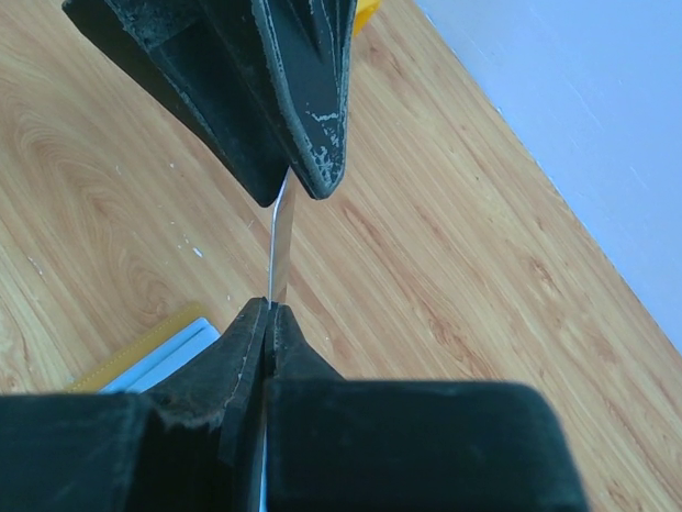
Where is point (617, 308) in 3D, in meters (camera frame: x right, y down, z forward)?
(0.345, 0.066, 0.632)

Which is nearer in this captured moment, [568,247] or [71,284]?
[71,284]

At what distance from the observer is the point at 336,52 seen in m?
0.129

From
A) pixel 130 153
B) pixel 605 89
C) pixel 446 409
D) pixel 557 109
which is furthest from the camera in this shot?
pixel 557 109

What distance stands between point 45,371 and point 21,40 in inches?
9.18

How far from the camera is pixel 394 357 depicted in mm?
390

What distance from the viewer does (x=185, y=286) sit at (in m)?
0.308

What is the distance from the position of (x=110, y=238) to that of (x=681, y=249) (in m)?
0.649

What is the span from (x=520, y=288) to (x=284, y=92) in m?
0.466

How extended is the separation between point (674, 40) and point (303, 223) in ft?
1.466

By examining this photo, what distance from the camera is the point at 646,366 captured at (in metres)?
0.616

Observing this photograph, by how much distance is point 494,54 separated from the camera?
630 mm

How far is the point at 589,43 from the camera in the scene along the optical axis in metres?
0.569

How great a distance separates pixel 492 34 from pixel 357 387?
26.79 inches

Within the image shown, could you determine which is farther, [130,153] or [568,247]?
[568,247]

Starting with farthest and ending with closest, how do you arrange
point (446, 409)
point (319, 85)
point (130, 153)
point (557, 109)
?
point (557, 109) → point (130, 153) → point (319, 85) → point (446, 409)

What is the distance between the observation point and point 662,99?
0.557 meters

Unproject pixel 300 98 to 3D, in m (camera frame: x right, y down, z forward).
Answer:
(-0.010, -0.040, 0.118)

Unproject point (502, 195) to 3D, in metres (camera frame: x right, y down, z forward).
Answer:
(0.189, -0.072, 0.582)

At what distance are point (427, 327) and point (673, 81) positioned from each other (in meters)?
0.395

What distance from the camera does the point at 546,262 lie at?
578 millimetres

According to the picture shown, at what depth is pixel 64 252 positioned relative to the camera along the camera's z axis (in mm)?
270

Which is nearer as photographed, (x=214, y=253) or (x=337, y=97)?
(x=337, y=97)
